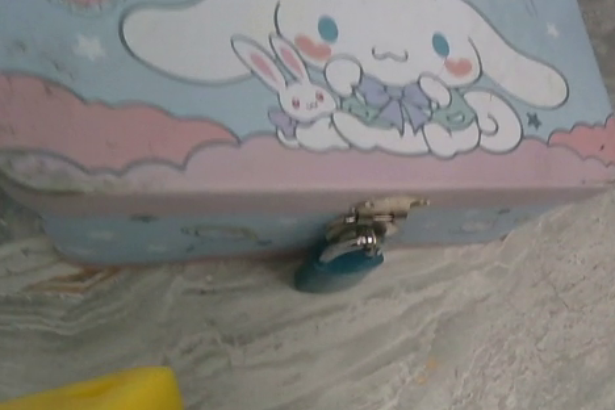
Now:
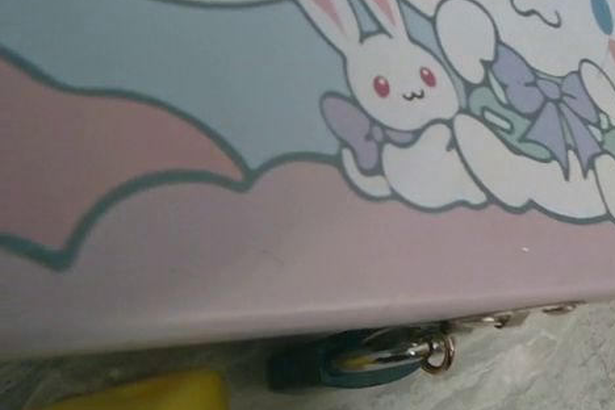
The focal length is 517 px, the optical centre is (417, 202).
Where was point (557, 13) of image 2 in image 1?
[405, 51]
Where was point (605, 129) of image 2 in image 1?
[434, 109]
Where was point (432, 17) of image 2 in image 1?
[323, 69]
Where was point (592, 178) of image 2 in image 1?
[420, 134]
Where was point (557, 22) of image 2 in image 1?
[405, 57]
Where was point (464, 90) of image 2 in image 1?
[339, 100]
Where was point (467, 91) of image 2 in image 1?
[341, 100]
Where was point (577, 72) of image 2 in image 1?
[417, 82]
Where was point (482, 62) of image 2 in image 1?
[351, 86]
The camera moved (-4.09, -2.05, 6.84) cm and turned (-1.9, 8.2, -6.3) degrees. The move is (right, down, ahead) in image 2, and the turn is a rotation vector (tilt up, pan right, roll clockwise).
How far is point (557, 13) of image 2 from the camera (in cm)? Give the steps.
In image 1: (405, 51)
Lens distortion: small
Without the rotation = (405, 51) rotated by (1.9, -8.2, 6.3) degrees = (348, 26)
Parallax in x = 348 − 557 = -209 px
Pixels from centre = 348 − 417 = -69 px
Depth = (focal length × move right − pixels from centre × move ahead) / parallax = (517 × (-4.09) − (-69) × 6.84) / (-209) = (-2114.53 − (-471.96)) / (-209) = -1642.57 / (-209) = 7.9 cm
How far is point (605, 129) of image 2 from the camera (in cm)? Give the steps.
In image 1: (434, 109)
Lens distortion: small
Without the rotation = (434, 109) rotated by (1.9, -8.2, 6.3) degrees = (371, 89)
Parallax in x = 371 − 605 = -234 px
Pixels from centre = 371 − 417 = -46 px
Depth = (focal length × move right − pixels from centre × move ahead) / parallax = (517 × (-4.09) − (-46) × 6.84) / (-234) = (-2114.53 − (-314.64)) / (-234) = -1799.89 / (-234) = 7.7 cm
